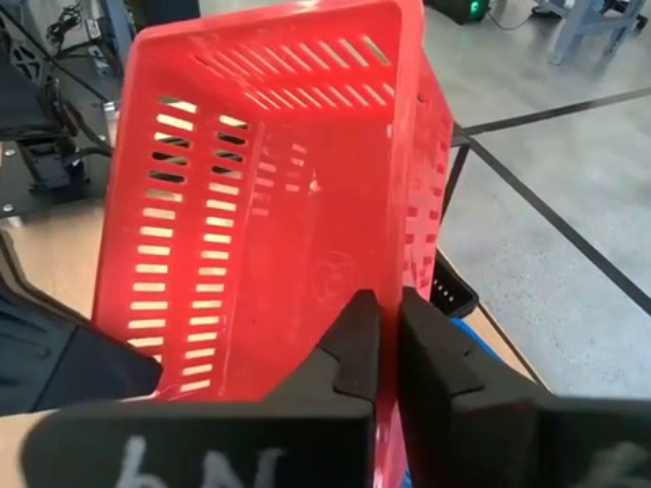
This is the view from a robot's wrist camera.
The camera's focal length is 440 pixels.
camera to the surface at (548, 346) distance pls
128.8 cm or so.
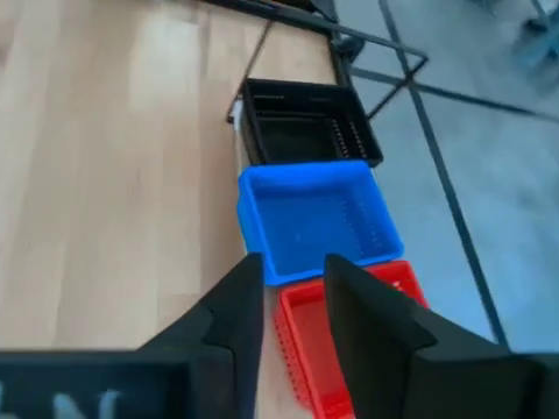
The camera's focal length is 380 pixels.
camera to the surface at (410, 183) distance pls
175.1 cm or so.
